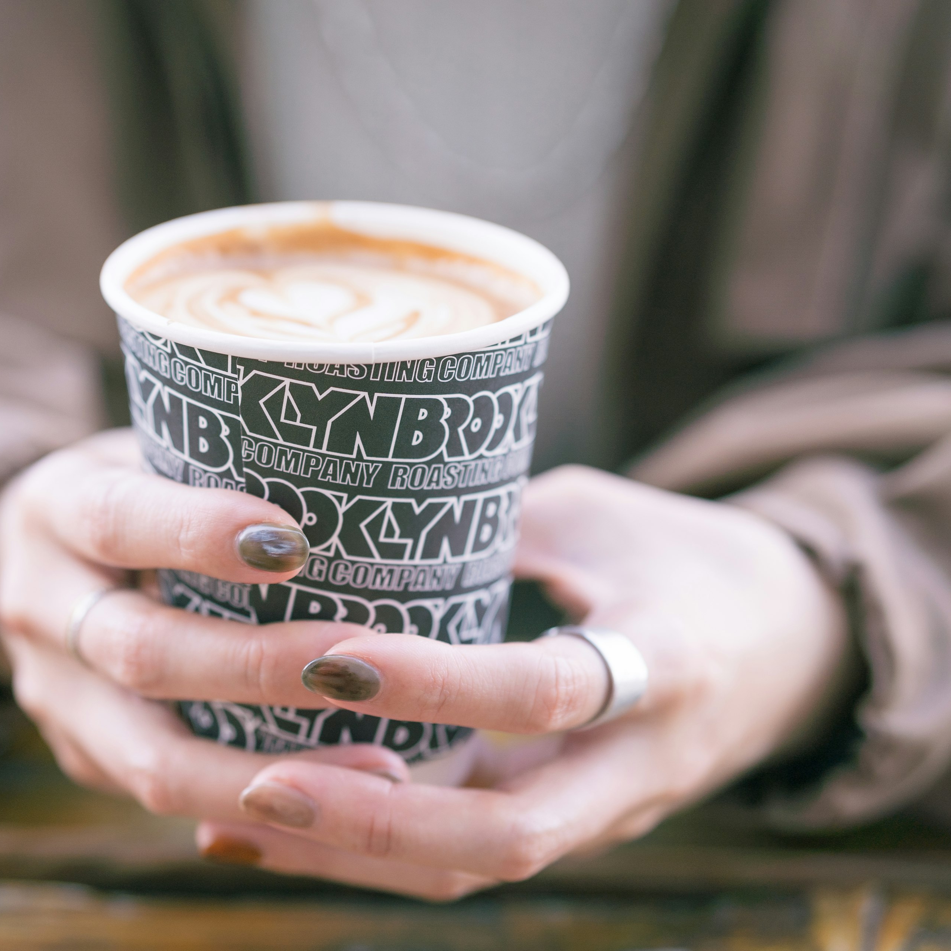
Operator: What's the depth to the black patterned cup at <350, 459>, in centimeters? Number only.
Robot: 18.0
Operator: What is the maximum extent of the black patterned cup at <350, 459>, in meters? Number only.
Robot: 0.099
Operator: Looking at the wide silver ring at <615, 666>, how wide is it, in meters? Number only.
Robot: 0.018
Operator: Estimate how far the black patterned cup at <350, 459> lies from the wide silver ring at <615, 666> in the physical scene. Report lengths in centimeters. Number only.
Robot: 6.7
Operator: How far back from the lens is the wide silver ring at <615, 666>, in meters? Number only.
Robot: 0.204
